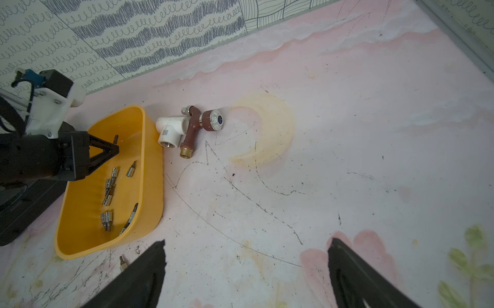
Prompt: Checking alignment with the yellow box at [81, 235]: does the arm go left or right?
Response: The yellow box? left.

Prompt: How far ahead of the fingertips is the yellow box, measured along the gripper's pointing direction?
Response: 140 mm in the pointing direction.

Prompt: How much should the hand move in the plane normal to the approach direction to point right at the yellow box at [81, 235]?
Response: Go 283 mm left and 169 mm down.

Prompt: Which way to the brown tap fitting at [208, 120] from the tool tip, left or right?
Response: Pretty sure it's left.

